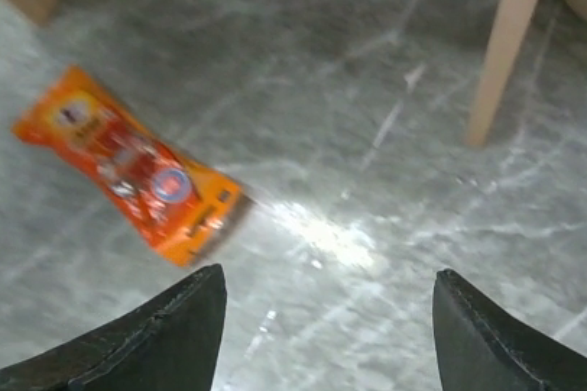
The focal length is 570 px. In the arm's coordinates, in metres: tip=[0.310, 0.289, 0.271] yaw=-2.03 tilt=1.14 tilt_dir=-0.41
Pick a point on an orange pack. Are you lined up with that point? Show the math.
Orange pack: at (178, 200)
Where the gripper would land if lowered straight down: (386, 333)
Error right in the image ≈ -0.148 m
Error up in the image ≈ 0.094 m
Image right, in the arm's axes = (cos(yaw), sin(yaw)) = (cos(-2.03), sin(-2.03)) = (-0.443, -0.896)
Image up, in the arm's axes = (-sin(yaw), cos(yaw)) = (0.896, -0.443)
Move = error right * image right + error up * image up = -0.148 * (-0.443, -0.896) + 0.094 * (0.896, -0.443) = (0.150, 0.091) m
Goal = tip + move = (0.310, 0.289) + (0.150, 0.091) = (0.460, 0.380) m
Distance to move = sqrt(0.150^2 + 0.091^2) = 0.175 m
Lined up (within 0.02 m)? 0.175 >= 0.02, so no
